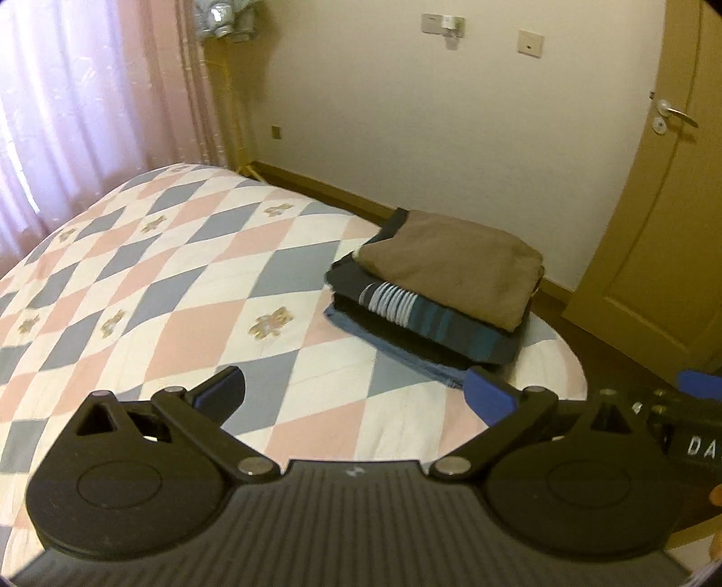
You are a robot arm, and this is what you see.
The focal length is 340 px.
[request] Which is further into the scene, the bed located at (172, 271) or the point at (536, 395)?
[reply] the bed located at (172, 271)
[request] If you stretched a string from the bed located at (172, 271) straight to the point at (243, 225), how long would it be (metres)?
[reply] 0.217 m
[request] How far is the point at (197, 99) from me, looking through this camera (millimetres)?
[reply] 1572 mm
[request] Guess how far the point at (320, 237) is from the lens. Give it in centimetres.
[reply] 76.4 cm
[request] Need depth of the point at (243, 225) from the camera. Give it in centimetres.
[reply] 80.3 cm
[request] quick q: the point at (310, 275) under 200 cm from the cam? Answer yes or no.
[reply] yes
